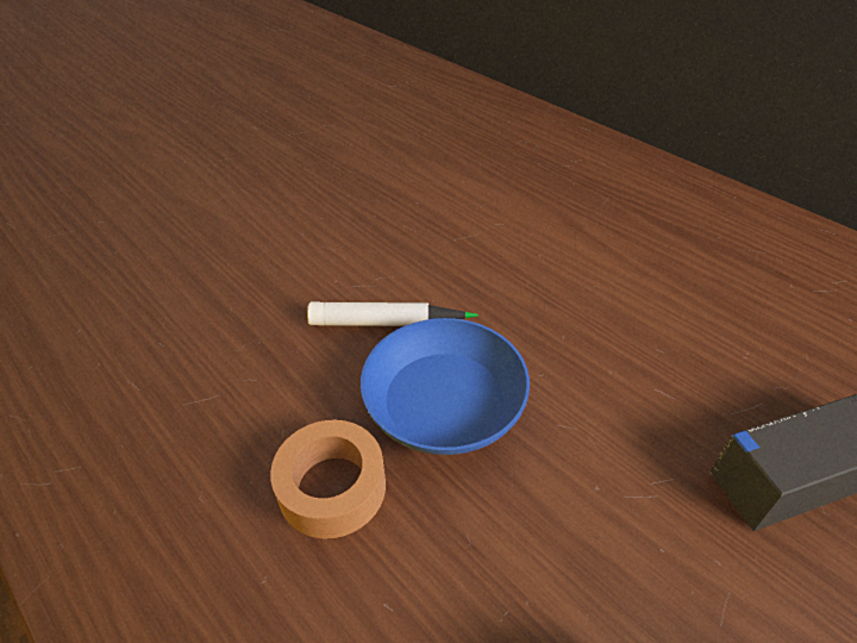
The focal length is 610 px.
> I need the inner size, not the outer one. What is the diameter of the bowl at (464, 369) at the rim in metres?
0.081 metres
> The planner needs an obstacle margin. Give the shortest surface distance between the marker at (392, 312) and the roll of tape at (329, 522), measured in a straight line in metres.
0.077 metres
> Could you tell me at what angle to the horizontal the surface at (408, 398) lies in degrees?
0°
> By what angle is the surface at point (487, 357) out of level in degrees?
45°
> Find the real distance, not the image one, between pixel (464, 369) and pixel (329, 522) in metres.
0.111 metres
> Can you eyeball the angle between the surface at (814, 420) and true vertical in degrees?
90°
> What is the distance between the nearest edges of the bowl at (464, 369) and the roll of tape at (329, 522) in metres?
0.005 metres
